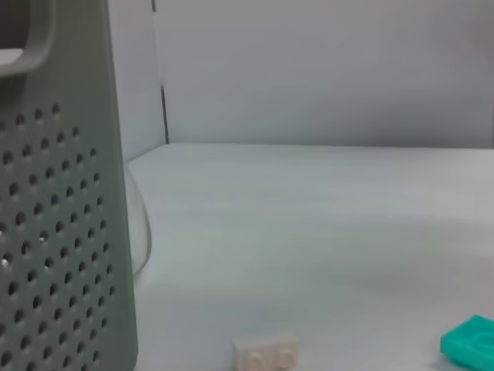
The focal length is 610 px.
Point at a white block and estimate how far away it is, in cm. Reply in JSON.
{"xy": [267, 356], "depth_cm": 29.9}
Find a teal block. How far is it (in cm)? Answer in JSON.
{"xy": [482, 345], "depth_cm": 29.2}
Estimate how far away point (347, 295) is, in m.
0.372
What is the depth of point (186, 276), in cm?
41.4
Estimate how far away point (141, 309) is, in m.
0.375
